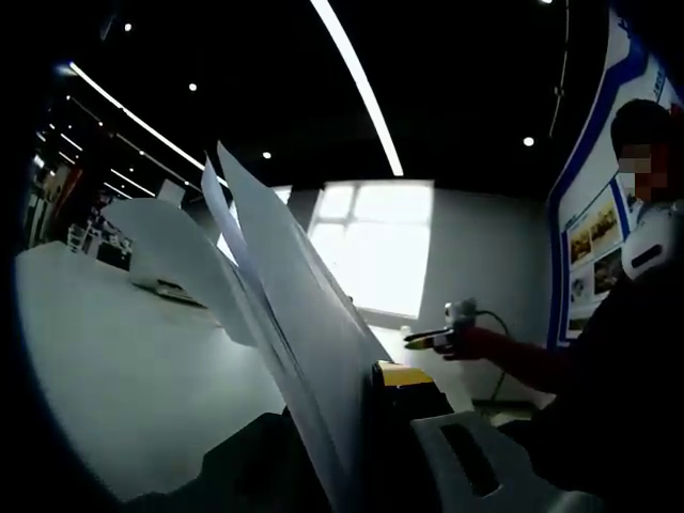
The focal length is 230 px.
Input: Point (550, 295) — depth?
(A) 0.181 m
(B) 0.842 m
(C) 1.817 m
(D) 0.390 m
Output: (C)
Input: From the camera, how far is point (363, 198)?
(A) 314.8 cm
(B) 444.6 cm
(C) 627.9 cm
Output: (A)
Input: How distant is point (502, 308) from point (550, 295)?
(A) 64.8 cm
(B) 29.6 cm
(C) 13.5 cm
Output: (A)
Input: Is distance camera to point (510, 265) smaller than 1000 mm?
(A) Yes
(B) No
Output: (B)
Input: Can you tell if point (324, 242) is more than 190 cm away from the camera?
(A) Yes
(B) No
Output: (A)
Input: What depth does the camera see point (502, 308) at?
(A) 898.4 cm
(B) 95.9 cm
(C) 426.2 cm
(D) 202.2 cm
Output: (D)
